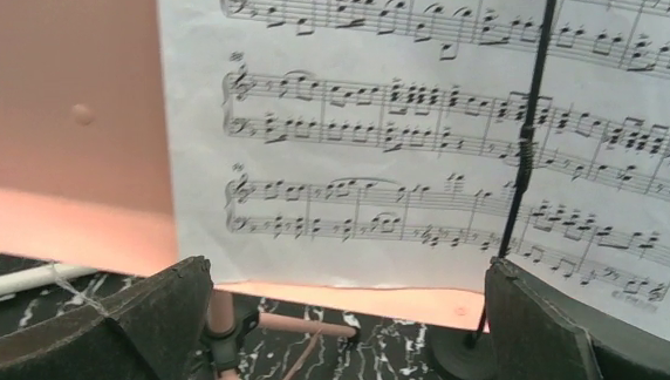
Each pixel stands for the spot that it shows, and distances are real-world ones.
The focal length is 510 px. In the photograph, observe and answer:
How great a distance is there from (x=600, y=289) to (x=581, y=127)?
6.8 centimetres

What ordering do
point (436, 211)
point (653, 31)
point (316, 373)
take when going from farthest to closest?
point (316, 373) > point (436, 211) > point (653, 31)

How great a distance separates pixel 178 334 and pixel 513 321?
0.081 m

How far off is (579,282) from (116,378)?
0.561 ft

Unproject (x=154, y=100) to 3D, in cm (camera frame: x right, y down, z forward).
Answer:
(-7.0, -3.5, 20.3)

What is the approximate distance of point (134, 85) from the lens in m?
0.201

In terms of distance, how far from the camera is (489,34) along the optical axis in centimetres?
16.4

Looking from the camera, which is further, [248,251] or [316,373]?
[316,373]

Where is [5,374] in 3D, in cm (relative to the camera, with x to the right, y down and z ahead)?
(-4.3, 2.4, 6.8)

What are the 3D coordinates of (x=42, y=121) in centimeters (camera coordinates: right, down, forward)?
(-11.9, -2.8, 21.7)

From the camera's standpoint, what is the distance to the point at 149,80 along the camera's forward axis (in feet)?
0.649

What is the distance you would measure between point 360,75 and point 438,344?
0.584 meters

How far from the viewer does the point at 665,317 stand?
18.5 cm

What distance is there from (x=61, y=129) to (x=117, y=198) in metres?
0.037

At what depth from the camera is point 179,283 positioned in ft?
0.420

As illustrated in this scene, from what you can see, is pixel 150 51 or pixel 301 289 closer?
pixel 150 51

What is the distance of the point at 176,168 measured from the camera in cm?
18.8

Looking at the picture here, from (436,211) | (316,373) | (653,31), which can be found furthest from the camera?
(316,373)

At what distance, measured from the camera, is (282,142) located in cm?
18.5

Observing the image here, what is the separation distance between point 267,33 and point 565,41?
9.6cm

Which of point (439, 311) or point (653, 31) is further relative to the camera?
point (439, 311)

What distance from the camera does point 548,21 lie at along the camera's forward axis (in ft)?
0.509

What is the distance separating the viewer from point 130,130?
0.700ft
